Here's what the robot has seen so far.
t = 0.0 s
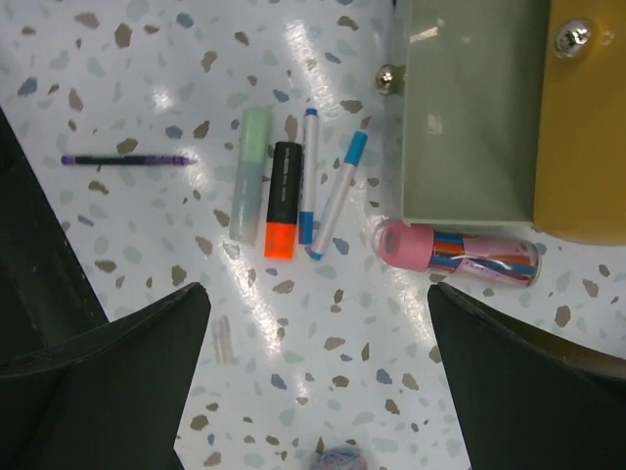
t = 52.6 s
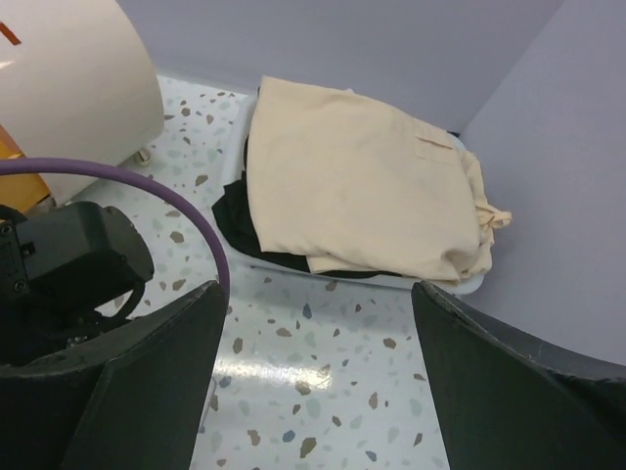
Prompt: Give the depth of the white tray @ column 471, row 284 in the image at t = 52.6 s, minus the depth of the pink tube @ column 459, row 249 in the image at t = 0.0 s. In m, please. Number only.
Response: 0.154

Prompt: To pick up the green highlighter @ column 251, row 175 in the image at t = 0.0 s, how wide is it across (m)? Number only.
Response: 0.024

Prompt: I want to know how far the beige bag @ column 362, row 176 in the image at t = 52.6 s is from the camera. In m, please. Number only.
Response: 0.449

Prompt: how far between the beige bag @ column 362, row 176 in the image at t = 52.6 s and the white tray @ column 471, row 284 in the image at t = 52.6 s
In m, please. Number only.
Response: 0.192

